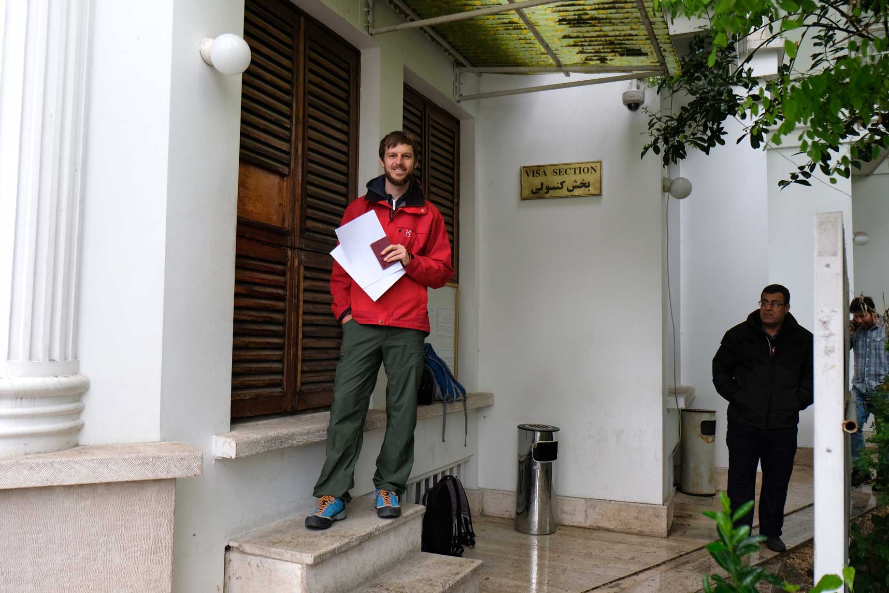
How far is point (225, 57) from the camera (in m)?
2.930
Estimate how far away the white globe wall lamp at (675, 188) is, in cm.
559.4
